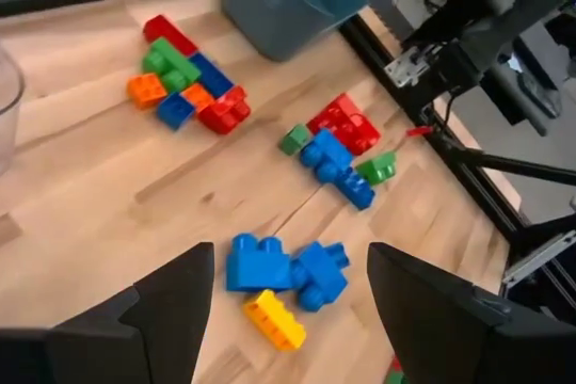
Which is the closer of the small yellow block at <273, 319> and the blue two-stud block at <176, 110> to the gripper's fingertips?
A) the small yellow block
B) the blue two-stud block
A
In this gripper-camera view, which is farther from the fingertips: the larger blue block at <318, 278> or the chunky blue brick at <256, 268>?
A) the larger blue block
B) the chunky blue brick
A
